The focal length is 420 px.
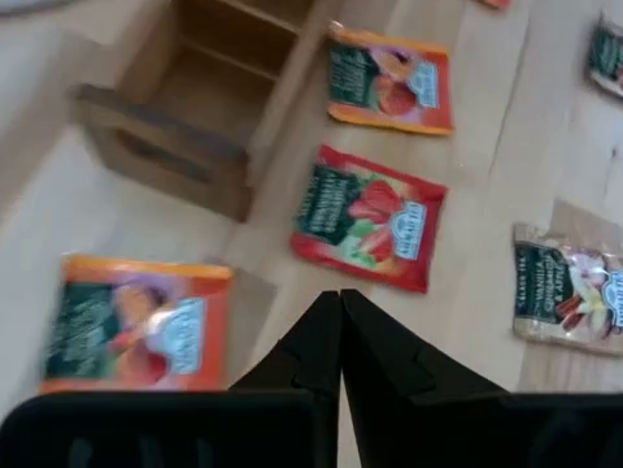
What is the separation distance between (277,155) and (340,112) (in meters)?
0.045

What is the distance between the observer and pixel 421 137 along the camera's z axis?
247mm

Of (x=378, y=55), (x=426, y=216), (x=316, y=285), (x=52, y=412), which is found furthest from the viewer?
(x=378, y=55)

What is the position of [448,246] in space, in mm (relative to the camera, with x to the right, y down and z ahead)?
(74, 7, 229)

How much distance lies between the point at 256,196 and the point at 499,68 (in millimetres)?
183

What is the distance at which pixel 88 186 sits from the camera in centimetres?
20.1

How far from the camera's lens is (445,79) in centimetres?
25.6

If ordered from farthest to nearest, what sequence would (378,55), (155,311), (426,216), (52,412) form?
(378,55)
(426,216)
(155,311)
(52,412)

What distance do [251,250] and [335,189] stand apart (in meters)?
0.056

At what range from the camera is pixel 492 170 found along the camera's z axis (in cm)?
24.9

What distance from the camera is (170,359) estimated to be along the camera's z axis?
0.181 m

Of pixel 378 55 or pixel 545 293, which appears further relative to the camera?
pixel 378 55

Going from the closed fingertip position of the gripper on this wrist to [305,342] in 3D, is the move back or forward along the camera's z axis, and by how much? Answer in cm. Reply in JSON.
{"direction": "back", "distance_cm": 3.5}

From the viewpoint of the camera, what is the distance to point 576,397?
3.6cm

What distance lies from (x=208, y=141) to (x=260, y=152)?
0.084ft

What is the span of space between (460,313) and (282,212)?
0.106 metres

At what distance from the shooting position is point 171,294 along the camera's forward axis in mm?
189

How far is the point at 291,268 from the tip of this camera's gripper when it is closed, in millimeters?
101

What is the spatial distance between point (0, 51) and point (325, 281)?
0.671ft

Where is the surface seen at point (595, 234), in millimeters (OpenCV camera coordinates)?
(168, 0, 250)

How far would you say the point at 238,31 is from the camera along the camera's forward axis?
207 mm

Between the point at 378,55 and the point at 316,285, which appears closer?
the point at 316,285

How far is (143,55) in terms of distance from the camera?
0.187m

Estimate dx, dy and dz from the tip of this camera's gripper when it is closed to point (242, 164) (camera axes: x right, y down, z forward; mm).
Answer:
(-34, -46, 46)

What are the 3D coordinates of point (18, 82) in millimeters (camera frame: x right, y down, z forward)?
(-149, -77, 209)

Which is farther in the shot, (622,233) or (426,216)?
(622,233)

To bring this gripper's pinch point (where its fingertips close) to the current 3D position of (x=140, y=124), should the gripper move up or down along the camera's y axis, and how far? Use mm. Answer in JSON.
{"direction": "up", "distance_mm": 59}
